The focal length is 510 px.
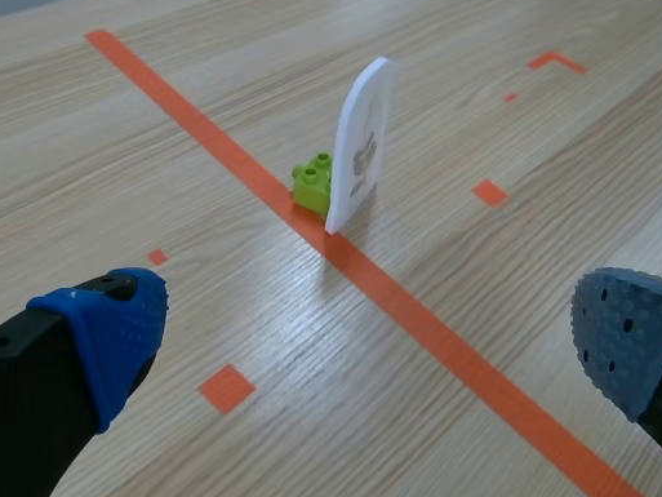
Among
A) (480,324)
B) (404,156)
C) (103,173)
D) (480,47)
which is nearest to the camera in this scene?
(480,324)

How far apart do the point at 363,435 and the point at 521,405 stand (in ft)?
0.27

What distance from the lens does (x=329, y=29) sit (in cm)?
45.3

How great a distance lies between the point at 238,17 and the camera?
0.45 m

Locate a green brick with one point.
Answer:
(312,183)

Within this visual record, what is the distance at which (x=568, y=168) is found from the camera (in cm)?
36.7

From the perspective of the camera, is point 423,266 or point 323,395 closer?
point 323,395

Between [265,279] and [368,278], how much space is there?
58 mm

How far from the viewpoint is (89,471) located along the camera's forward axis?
0.699 ft

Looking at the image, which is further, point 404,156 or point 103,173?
point 404,156

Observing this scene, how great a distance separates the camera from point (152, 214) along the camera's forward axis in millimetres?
304

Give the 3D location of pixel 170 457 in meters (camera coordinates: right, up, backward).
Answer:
(-0.071, -0.093, -0.220)

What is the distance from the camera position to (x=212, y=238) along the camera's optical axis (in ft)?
0.97

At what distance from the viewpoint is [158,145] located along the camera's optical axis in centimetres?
34.1

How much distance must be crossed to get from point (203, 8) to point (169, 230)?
25.6 cm

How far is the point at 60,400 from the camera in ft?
0.26

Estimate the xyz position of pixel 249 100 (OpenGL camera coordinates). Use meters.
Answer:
(-0.060, 0.110, -0.380)

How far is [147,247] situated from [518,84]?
32.7cm
